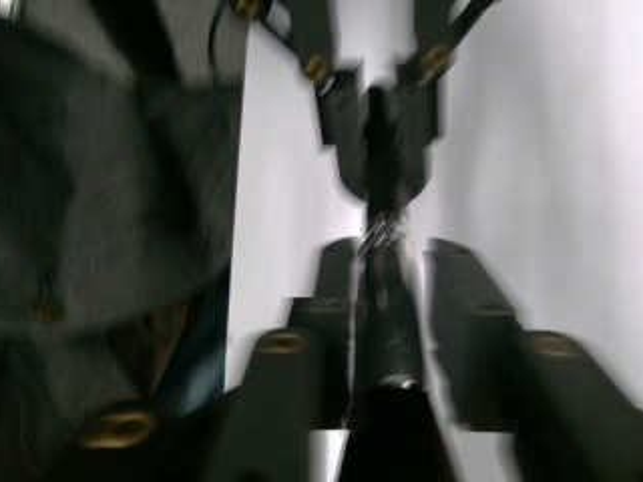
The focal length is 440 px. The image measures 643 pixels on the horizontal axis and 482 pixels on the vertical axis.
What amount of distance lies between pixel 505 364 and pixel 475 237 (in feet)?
0.46

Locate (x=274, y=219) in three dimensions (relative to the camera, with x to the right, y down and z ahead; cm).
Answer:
(-2.2, -1.0, 21.4)

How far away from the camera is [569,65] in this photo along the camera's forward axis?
21.0 centimetres

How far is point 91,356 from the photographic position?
0.26 meters

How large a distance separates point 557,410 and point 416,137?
0.10 m

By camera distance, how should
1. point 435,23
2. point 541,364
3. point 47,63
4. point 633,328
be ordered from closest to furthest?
point 541,364, point 435,23, point 633,328, point 47,63

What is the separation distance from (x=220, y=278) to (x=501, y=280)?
0.18 m

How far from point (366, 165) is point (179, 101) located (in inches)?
8.89

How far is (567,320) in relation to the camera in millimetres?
187

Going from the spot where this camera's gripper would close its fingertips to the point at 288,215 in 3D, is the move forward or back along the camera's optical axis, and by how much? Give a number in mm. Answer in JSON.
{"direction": "forward", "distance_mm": 102}

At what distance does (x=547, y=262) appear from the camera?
193 mm

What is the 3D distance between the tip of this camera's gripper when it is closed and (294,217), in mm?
107

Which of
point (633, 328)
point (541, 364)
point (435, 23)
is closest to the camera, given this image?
point (541, 364)

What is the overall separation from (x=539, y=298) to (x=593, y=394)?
5.92 inches

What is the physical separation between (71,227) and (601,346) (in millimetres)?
285

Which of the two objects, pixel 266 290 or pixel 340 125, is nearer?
pixel 340 125

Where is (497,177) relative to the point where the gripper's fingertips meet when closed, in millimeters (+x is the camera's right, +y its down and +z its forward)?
(68, -37, 93)

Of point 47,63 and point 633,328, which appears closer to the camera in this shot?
point 633,328

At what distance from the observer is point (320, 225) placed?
8.27 inches

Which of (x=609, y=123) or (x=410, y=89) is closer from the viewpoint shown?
(x=410, y=89)

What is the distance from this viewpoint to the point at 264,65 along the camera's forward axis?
0.23m

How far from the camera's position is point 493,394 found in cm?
7.0

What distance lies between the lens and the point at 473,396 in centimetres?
7.1

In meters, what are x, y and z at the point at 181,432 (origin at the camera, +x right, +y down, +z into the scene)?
(-0.017, 0.024, 0.056)

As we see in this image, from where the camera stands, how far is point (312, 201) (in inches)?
8.38

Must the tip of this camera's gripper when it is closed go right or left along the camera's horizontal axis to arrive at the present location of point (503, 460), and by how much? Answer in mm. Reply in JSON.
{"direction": "right", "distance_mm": 60}

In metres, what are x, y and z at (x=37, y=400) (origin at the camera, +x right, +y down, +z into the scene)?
(-0.155, 0.087, 0.247)
